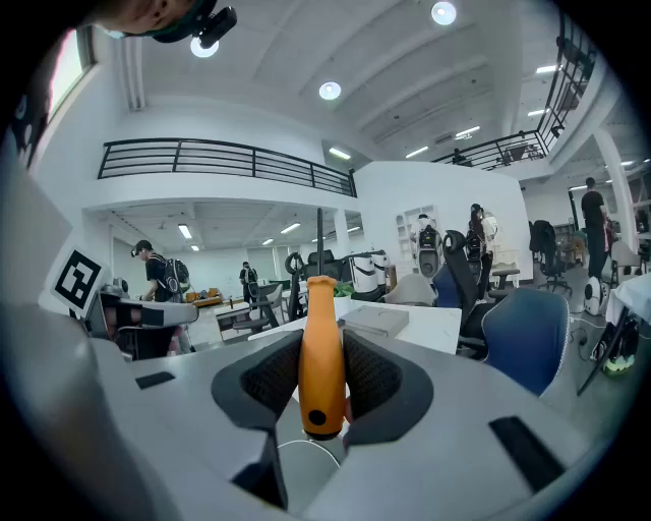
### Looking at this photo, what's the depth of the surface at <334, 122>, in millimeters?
~4114 mm

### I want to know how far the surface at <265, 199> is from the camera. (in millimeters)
~2647 mm

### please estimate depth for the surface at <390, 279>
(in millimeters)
~3247 mm

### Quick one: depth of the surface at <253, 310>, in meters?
~1.941 m

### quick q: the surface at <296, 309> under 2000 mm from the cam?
Yep

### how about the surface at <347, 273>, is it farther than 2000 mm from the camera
Yep

